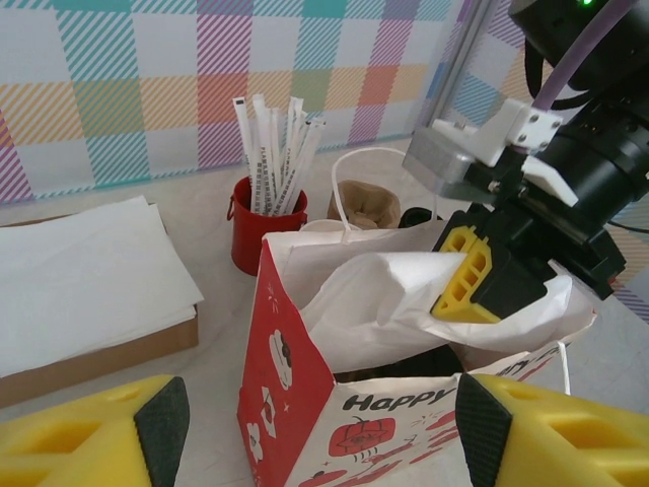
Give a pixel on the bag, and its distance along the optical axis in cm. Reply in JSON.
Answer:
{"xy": [336, 416], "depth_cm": 21.2}

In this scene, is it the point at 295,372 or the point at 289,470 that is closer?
the point at 295,372

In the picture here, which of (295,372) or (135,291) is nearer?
(295,372)

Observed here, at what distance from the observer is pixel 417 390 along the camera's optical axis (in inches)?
8.34

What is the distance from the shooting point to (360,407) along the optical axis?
0.692 ft

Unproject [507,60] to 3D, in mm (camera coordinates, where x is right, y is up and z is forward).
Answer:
(399, 390, 834)

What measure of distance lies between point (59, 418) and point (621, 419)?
9.7 centimetres

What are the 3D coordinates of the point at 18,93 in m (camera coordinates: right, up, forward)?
(-0.390, 0.196, 0.513)

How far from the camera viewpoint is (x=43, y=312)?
1.334 feet

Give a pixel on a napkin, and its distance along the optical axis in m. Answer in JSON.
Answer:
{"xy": [385, 294], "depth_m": 0.223}

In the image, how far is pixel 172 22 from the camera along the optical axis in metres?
0.553

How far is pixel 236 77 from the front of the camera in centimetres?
66.2

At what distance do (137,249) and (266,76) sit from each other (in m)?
0.383

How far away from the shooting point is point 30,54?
49.2cm

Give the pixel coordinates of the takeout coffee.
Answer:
(405, 362)

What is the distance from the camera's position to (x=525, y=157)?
17.8cm

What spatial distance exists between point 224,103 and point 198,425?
1.668ft

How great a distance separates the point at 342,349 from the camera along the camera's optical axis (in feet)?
0.846

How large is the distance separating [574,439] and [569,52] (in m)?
0.155

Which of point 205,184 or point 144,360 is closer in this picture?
point 144,360
